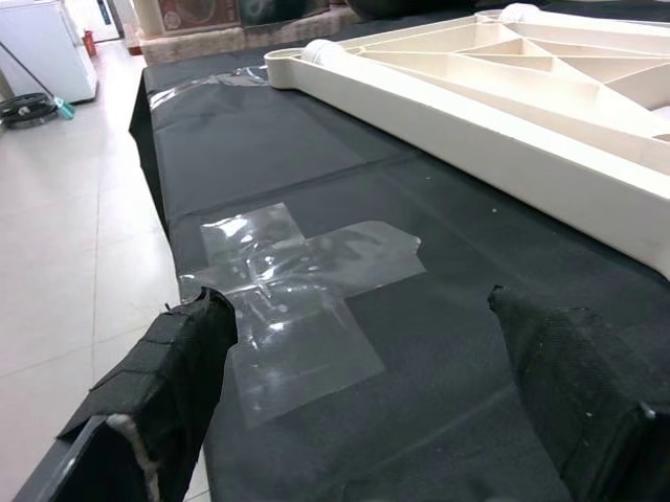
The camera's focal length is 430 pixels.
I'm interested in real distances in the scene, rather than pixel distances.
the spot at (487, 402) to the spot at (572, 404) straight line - 0.079 metres
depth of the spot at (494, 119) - 0.265 metres
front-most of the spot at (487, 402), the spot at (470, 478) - The spot at (470, 478)
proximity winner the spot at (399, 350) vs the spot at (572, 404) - The spot at (572, 404)
